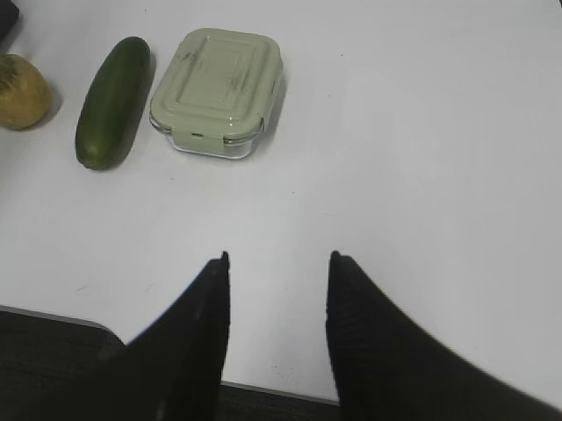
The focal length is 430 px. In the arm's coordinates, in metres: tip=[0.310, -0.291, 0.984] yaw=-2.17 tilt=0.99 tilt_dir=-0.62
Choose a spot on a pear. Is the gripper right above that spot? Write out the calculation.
Pear: at (22, 92)
Spot straight below the gripper: (262, 396)
Gap right in the picture ≈ -0.226 m
Gap up in the picture ≈ 0.256 m
Picture right, in the arm's axes = (cos(yaw), sin(yaw)) = (cos(-2.17), sin(-2.17)) = (-0.564, -0.826)
Picture up, in the arm's axes = (-sin(yaw), cos(yaw)) = (0.826, -0.564)
Move = gap right × picture right + gap up × picture up = -0.226 × (-0.564, -0.826) + 0.256 × (0.826, -0.564) = (0.339, 0.042) m
Target = tip + move = (0.310, -0.291) + (0.339, 0.042) = (0.649, -0.249) m
Distance to move = √(0.339² + 0.042²) = 0.342 m
Lined up (within 0.02 m)? 0.342 ≥ 0.02, so no
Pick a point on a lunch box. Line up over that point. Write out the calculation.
Lunch box: at (217, 90)
Spot straight below the gripper: (262, 396)
Gap right in the picture ≈ -0.044 m
Gap up in the picture ≈ 0.249 m
Picture right, in the arm's axes = (cos(yaw), sin(yaw)) = (cos(-2.17), sin(-2.17)) = (-0.564, -0.826)
Picture up, in the arm's axes = (-sin(yaw), cos(yaw)) = (0.826, -0.564)
Move = gap right × picture right + gap up × picture up = -0.044 × (-0.564, -0.826) + 0.249 × (0.826, -0.564) = (0.230, -0.104) m
Target = tip + move = (0.310, -0.291) + (0.230, -0.104) = (0.540, -0.395) m
Distance to move = √(0.230² + (-0.104)²) = 0.252 m
Lined up to begin with (within 0.02 m)? 0.252 ≥ 0.02, so no
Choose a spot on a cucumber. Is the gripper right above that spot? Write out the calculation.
Cucumber: at (112, 100)
Spot straight below the gripper: (262, 396)
Gap right in the picture ≈ -0.145 m
Gap up in the picture ≈ 0.255 m
Picture right, in the arm's axes = (cos(yaw), sin(yaw)) = (cos(-2.17), sin(-2.17)) = (-0.564, -0.826)
Picture up, in the arm's axes = (-sin(yaw), cos(yaw)) = (0.826, -0.564)
Move = gap right × picture right + gap up × picture up = -0.145 × (-0.564, -0.826) + 0.255 × (0.826, -0.564) = (0.292, -0.024) m
Target = tip + move = (0.310, -0.291) + (0.292, -0.024) = (0.602, -0.315) m
Distance to move = √(0.292² + (-0.024)²) = 0.293 m
Lined up (within 0.02 m)? 0.293 ≥ 0.02, so no
